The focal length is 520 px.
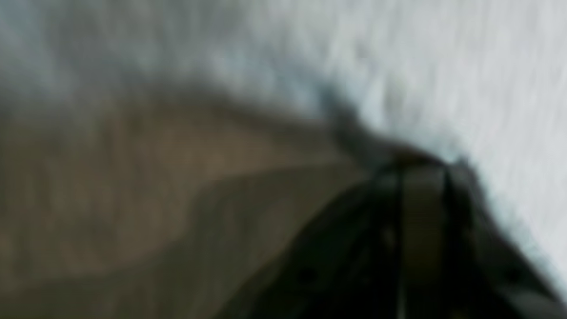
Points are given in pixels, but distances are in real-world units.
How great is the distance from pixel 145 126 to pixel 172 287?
3.0cm

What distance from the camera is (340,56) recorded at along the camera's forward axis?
122 mm

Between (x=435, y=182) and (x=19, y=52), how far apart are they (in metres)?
0.076

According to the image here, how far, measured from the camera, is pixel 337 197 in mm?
118

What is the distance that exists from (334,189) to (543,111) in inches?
3.14

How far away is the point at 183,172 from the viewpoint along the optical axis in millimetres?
106

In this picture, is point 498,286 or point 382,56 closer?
point 498,286

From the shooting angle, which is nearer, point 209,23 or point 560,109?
point 209,23

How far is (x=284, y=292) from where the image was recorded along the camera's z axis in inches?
3.28

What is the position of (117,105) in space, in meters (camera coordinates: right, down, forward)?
(-0.028, -0.009, 0.102)

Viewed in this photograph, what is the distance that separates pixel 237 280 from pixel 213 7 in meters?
0.053

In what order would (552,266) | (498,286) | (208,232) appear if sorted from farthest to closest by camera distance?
(552,266), (208,232), (498,286)

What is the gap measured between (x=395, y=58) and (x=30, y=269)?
0.087 meters

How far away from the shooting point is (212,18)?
0.110 meters

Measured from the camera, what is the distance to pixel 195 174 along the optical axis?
0.107m

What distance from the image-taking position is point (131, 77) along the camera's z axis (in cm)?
10.4

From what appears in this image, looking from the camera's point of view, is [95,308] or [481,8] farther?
[481,8]

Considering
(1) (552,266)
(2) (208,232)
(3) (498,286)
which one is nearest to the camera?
(3) (498,286)

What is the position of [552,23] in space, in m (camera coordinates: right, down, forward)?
(0.084, -0.044, 0.155)

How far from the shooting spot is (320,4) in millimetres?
120

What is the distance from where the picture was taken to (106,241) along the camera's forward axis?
0.328ft

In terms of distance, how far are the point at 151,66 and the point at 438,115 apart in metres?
0.069

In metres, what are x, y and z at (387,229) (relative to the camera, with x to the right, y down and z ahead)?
(0.020, 0.014, 0.099)
